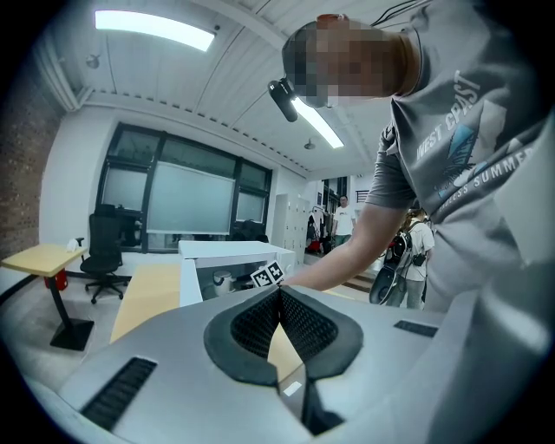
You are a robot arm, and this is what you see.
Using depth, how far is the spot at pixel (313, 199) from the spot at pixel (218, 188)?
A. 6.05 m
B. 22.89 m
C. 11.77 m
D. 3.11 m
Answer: D.
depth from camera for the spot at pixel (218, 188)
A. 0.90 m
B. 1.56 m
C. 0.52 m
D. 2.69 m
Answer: D.
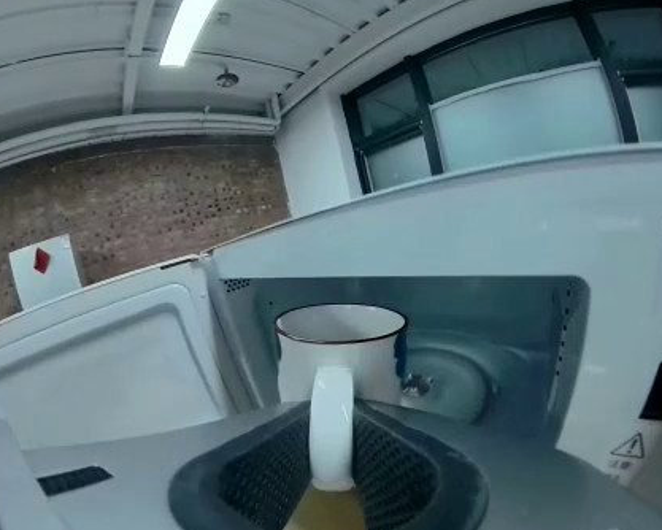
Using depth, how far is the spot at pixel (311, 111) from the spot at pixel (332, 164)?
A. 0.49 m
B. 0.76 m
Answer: B.
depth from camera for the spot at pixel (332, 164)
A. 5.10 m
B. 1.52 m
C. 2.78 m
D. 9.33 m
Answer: C.
